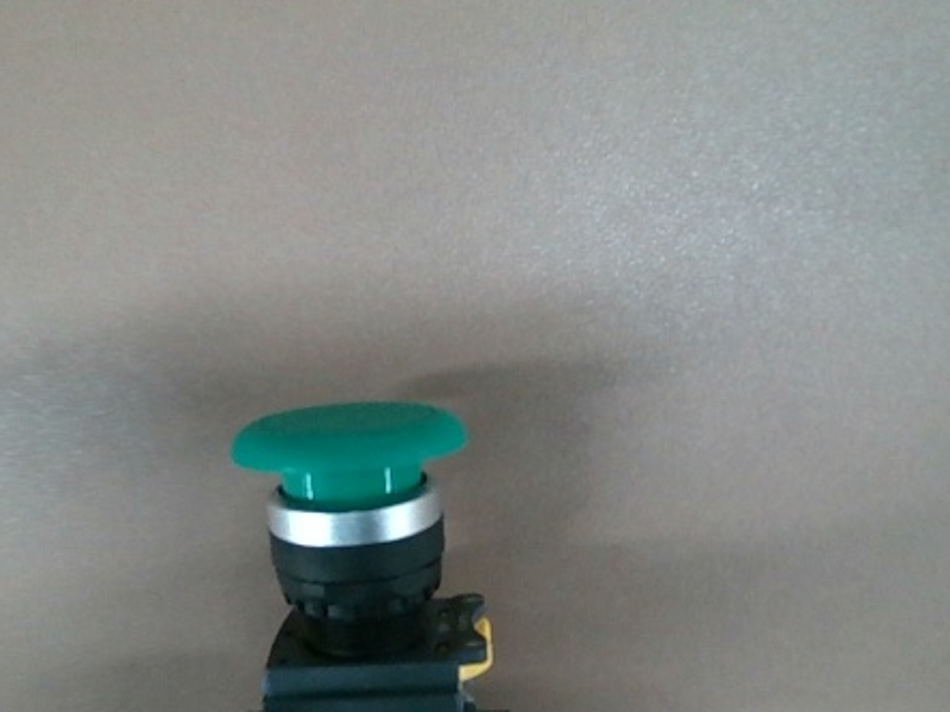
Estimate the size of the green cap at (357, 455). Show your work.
True size ≈ 3.7 cm
Opposite edges: (239, 463), (459, 449)
Size in the image = √((459 − 239)² + (463 − 449)²) = 220 px
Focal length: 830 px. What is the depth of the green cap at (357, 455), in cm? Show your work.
Distance = focal length × true size ÷ size in the image = 830 × 3.7 ÷ 220 = 14.0 cm
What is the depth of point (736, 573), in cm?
16.6
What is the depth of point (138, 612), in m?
0.18
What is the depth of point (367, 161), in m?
0.16
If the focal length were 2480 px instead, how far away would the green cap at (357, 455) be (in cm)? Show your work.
Distance = focal length × true size ÷ size in the image = 2480 × 3.7 ÷ 220 = 41.7 cm
